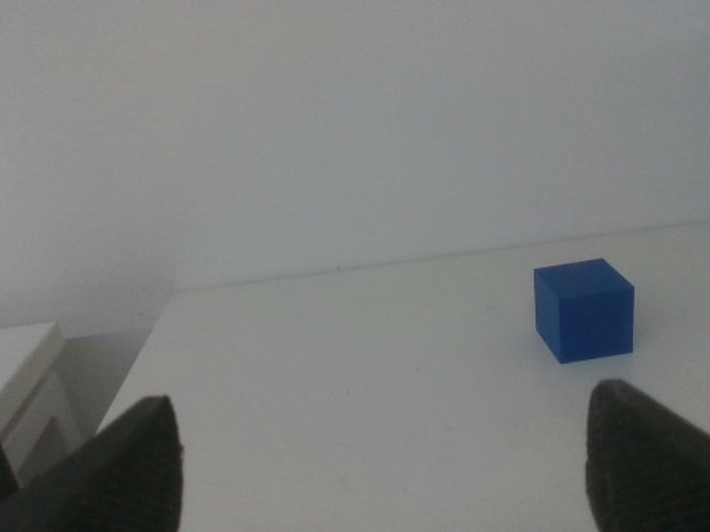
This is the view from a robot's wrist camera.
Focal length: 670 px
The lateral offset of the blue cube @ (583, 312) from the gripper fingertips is 13.3 centimeters right.
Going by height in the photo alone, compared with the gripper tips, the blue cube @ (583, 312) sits higher.
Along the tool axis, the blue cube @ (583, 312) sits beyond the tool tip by 28.6 centimeters.
